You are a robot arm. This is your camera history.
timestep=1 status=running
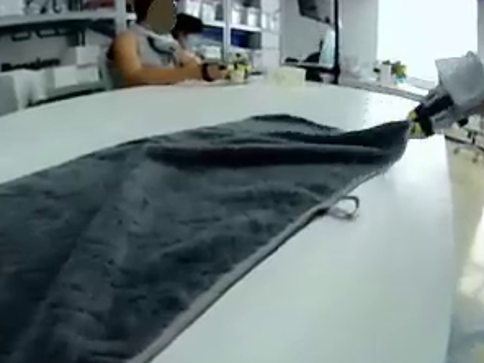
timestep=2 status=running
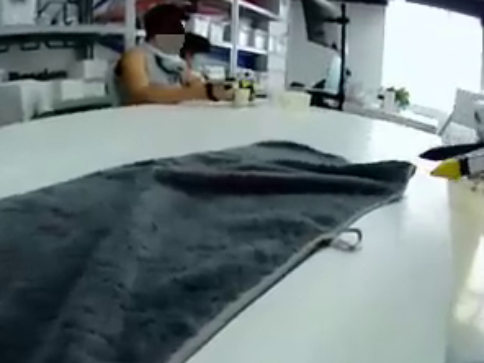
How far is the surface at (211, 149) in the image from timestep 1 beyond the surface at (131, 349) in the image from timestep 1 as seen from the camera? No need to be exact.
0.26 metres
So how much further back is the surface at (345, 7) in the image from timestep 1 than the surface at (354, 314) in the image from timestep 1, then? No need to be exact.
5.20 metres
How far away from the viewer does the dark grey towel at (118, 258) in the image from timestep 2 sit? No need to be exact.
0.24 metres
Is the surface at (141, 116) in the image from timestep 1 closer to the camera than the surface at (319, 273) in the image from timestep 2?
No
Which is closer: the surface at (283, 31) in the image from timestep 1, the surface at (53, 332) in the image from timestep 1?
The surface at (53, 332) in the image from timestep 1
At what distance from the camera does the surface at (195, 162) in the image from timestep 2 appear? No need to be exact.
0.52 metres
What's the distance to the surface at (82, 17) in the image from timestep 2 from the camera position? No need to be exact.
2.72 metres
